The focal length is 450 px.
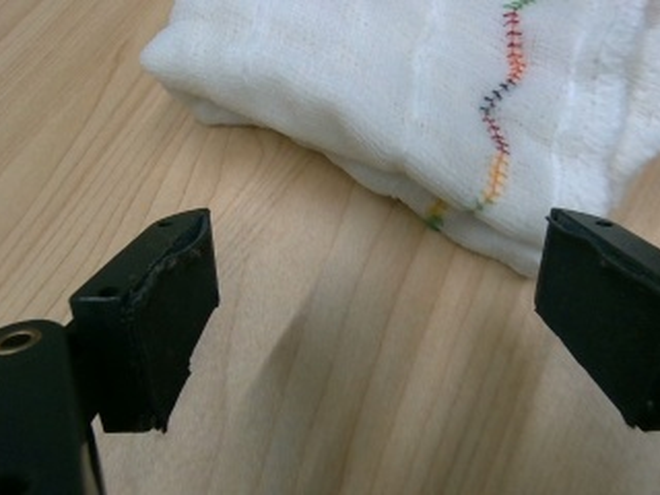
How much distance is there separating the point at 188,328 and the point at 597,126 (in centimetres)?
10.5

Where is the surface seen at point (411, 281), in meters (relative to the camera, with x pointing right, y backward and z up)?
(0.022, -0.121, -0.009)

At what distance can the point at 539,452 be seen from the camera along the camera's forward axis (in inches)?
3.97

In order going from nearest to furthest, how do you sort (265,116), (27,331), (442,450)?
(27,331) < (442,450) < (265,116)

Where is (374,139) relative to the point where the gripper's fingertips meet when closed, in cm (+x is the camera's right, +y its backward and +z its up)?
(0.3, -0.7, 2.3)

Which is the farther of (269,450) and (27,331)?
(269,450)

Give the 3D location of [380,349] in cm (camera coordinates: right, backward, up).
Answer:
(1.3, -11.6, -2.6)

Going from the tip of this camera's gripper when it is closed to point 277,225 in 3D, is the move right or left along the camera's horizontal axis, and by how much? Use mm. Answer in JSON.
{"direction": "left", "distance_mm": 24}

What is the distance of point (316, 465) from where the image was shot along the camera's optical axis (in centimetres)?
10.8

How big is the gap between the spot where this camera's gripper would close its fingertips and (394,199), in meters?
0.028

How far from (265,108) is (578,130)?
8.5 cm

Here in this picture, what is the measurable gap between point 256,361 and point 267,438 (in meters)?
0.019

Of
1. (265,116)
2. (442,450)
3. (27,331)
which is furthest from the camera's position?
(265,116)

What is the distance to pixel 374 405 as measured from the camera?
0.111m

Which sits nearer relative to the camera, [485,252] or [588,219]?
[588,219]

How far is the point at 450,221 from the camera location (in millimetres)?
122

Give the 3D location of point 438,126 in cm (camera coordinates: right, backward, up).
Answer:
(2.7, -11.2, 3.0)

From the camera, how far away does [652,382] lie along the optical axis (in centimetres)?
6.6

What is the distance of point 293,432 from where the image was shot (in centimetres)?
11.1

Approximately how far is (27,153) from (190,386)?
0.108m

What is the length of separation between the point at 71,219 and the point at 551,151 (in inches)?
5.69

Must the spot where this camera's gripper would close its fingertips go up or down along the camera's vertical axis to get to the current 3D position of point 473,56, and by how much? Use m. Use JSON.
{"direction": "up", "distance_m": 0.046}

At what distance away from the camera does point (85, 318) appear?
0.067 metres

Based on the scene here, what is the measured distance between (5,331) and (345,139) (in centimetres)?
8.5

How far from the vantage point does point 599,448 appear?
0.326 feet

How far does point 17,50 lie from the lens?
0.606 ft

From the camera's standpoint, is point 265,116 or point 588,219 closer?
point 588,219
